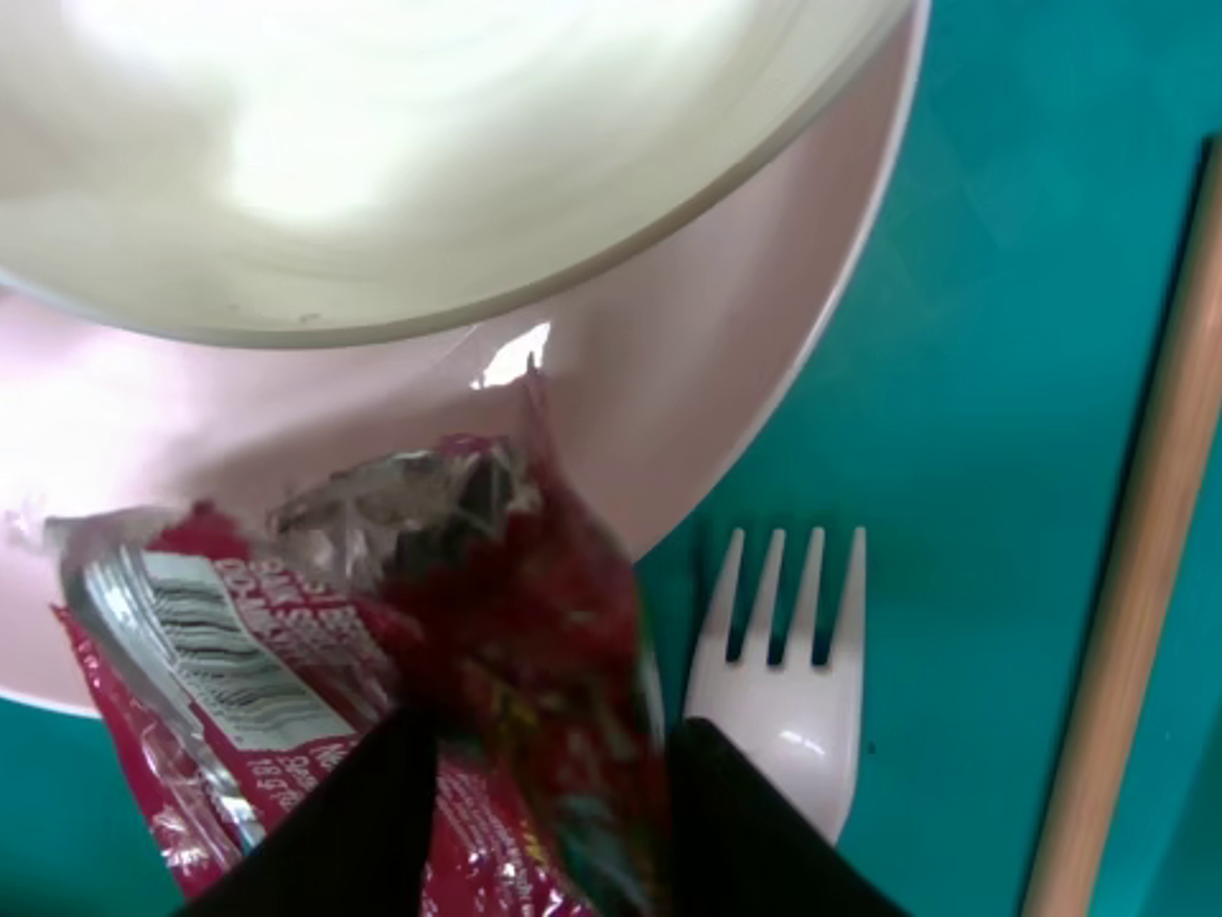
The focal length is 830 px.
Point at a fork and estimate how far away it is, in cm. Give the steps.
Pixel: (785, 709)
Opposite edges: (690, 673), (860, 686)
Size in pixels = sqrt((860 - 690)^2 + (686 - 673)^2) = 170 px
Physical size: about 2.4 cm
Depth = focal length * physical size / size in pixels = 830 * 2.4 / 170 = 11.7 cm
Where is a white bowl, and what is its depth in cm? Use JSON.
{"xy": [253, 174], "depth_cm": 11.6}
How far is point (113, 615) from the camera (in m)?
0.086
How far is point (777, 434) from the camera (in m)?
0.117
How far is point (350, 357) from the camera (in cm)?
11.7
